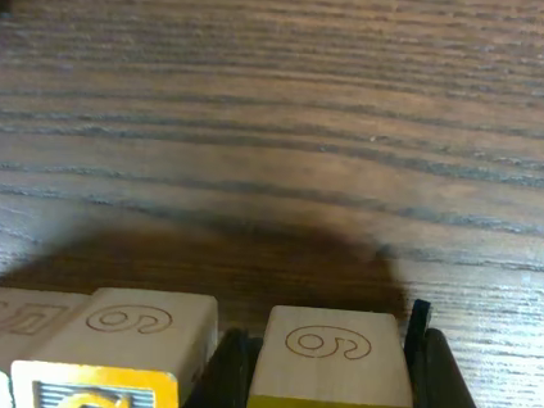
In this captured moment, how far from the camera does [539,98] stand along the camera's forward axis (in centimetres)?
8.6

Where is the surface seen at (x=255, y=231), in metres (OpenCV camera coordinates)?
(-0.004, 0.007, 0.100)

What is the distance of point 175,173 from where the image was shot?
9.9 cm

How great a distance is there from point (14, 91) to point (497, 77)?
10.7 centimetres

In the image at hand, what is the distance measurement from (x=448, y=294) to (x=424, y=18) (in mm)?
64

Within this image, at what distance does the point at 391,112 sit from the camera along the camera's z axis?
9.0 centimetres

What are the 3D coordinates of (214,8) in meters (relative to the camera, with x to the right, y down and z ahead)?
(-0.012, -0.042, 0.090)

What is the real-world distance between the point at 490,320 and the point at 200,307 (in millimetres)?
71

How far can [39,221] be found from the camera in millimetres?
106

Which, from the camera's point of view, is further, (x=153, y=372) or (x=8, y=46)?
(x=8, y=46)

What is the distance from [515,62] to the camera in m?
0.085

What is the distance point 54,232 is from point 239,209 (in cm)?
4.6

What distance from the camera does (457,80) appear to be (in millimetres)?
87

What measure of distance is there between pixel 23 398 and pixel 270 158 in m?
0.066

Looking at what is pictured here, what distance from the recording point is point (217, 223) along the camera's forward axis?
0.331 ft

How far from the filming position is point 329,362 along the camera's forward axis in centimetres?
7.6

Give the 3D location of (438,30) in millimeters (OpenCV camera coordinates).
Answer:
(35, -37, 85)

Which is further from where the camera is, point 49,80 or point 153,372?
point 49,80

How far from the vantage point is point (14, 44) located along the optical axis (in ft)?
0.315

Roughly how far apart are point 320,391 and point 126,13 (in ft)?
0.279
